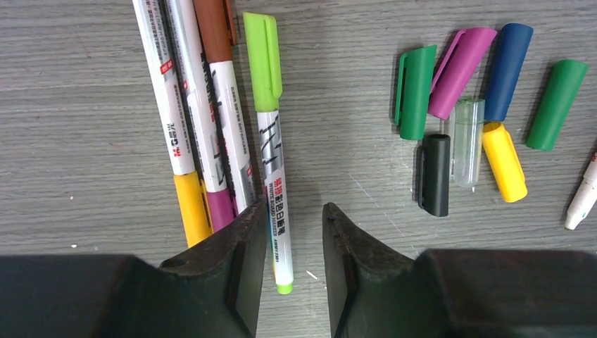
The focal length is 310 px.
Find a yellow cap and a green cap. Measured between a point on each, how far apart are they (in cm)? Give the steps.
Yellow cap: pixel (498, 146), depth ≈ 14.5 cm
Green cap: pixel (569, 70), depth ≈ 13.5 cm
Offset in the image plane ≈ 4.1 cm
Depth offset = 14.5 - 13.5 = 1.0 cm
Total distance = sqrt(offset in the image plane^2 + depth offset^2) = sqrt(4.1^2 + 1.0^2) = 4.2 cm
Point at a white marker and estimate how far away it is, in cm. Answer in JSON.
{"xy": [585, 197], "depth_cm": 16.1}
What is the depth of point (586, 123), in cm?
15.4
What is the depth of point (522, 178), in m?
0.153
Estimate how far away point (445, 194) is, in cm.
15.1
